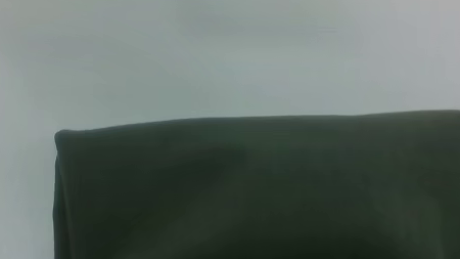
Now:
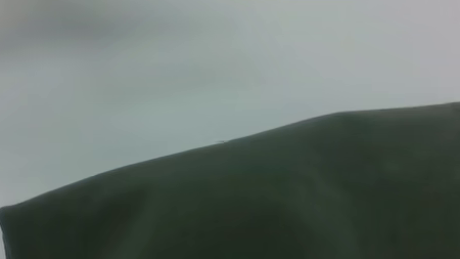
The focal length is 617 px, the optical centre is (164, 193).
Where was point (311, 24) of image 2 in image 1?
[424, 0]
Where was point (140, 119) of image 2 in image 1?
[223, 65]
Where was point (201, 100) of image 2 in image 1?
[293, 59]
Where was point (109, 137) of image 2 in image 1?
[186, 78]
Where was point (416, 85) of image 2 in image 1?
out of view
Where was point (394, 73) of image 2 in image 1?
out of view
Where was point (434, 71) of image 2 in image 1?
out of view
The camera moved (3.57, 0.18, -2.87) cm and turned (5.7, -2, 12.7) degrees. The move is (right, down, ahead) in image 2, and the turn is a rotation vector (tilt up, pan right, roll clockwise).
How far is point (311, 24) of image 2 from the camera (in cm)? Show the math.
Same point in image 1: (424, 0)
Lens distortion: small
Corrected for the turn = (424, 0) rotated by (-5.7, 2, -12.7) degrees = (400, 10)
Parallax in x = 400 - 311 = 89 px
Pixels from centre = 400 - 164 = 236 px
Depth = (focal length · move right - pixels from centre · move ahead) / parallax = (617 · 3.57 - 236 · (-2.87)) / 89 = (2202.69 - (-677.32)) / 89 = 2880.01 / 89 = 32.4 cm
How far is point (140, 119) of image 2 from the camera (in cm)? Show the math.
Same point in image 1: (223, 65)
Lens distortion: small
Corrected for the turn = (223, 65) rotated by (-5.7, 2, -12.7) degrees = (221, 115)
Parallax in x = 221 - 140 = 81 px
Pixels from centre = 221 - 164 = 57 px
Depth = (focal length · move right - pixels from centre · move ahead) / parallax = (617 · 3.57 - 57 · (-2.87)) / 81 = (2202.69 - (-163.59)) / 81 = 2366.28 / 81 = 29.2 cm
